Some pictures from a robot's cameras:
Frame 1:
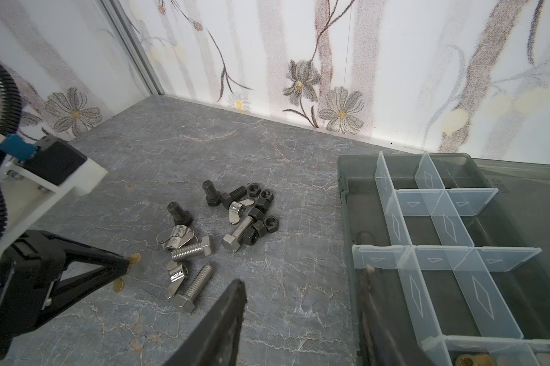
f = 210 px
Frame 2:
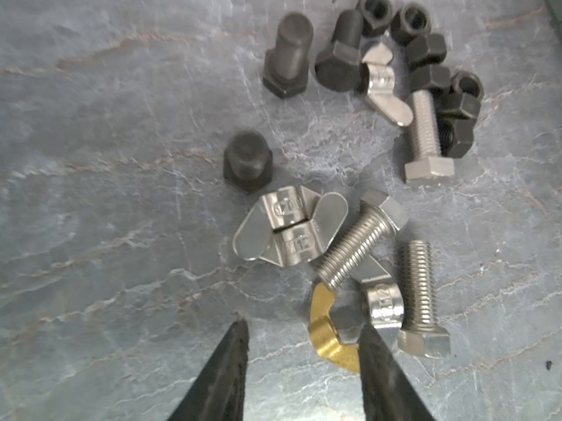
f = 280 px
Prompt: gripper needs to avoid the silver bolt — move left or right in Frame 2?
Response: Left.

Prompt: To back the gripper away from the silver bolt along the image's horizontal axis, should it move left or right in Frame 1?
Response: Right.

